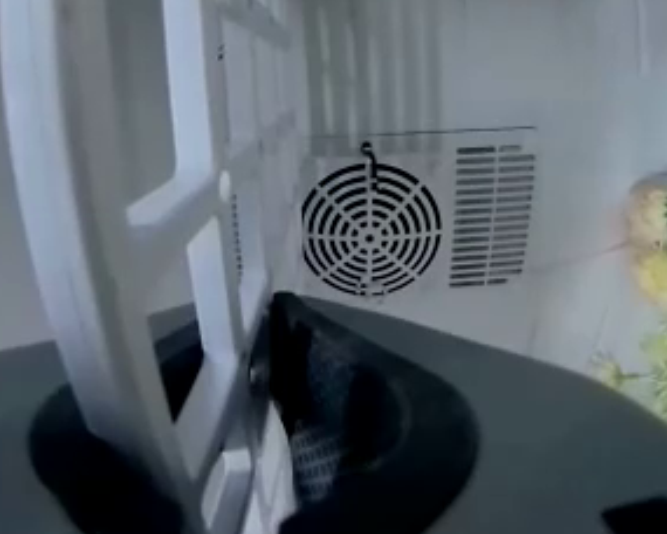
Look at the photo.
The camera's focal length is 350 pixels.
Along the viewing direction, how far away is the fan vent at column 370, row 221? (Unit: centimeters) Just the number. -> 20.8
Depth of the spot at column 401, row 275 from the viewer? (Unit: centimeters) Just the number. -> 22.8
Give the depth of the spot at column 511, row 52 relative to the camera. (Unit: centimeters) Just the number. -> 16.3
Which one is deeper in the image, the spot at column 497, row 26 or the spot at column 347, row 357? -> spot at column 497, row 26
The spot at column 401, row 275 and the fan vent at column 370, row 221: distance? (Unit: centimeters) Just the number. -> 4.2
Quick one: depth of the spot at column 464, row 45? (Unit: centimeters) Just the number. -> 16.0
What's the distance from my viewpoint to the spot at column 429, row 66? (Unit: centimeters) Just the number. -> 16.5
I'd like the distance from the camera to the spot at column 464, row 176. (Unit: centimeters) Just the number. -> 19.6
